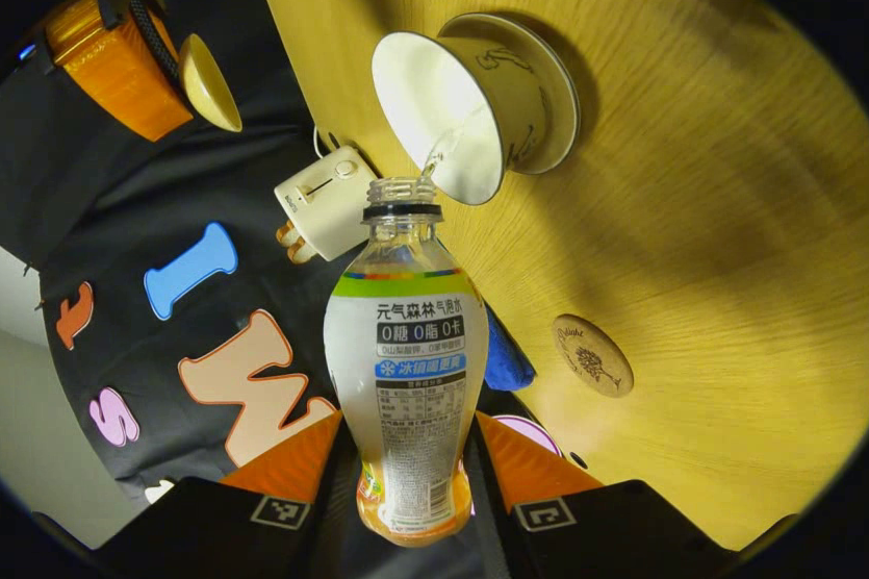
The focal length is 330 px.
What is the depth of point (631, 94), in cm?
9.1
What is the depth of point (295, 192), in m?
0.460
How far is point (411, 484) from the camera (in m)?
0.103
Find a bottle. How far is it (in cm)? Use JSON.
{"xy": [407, 317], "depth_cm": 9.1}
